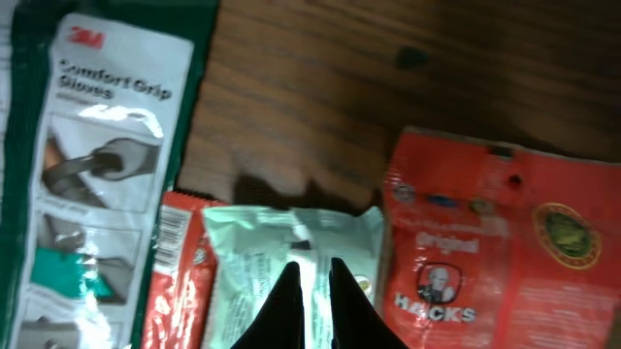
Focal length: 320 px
Prompt: Tell me: the surface at (592,313) or the surface at (17,231), which is nearer the camera?
Response: The surface at (592,313).

Prompt: depth of the surface at (480,269)
A rough figure will do. Write numbers in words.
Response: Twelve centimetres.

Prompt: What depth would a depth sensor at the camera report for the surface at (477,284)? A rough figure will do. Write numbers in words.
Response: Twelve centimetres.

Prompt: I want to know how far the surface at (132,62) is from the camera. A rough figure will do. Write numbers in words.
Response: Fourteen centimetres.

